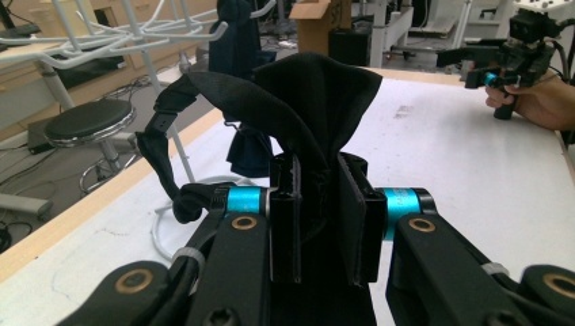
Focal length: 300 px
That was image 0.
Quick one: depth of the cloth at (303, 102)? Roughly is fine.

4 inches

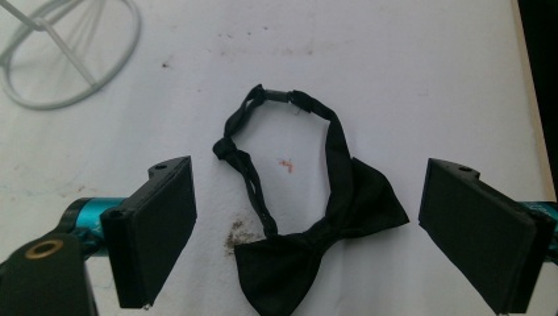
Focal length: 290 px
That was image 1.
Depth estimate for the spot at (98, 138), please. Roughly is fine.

9 inches

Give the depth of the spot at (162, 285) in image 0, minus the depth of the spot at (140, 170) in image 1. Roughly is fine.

-6 inches

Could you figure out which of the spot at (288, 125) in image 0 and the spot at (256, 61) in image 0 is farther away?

the spot at (256, 61) in image 0

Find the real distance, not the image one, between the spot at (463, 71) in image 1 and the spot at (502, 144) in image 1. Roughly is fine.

2 inches

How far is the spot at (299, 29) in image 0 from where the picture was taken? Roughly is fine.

87 inches

